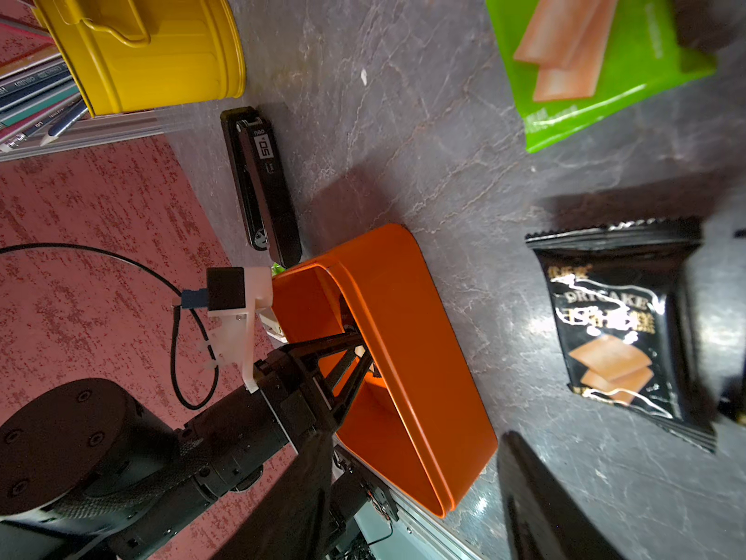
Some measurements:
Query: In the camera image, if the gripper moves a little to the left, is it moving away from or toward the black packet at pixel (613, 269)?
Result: away from
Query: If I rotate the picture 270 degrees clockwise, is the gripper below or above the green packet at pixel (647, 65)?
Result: below
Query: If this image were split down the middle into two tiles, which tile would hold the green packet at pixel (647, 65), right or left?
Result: right
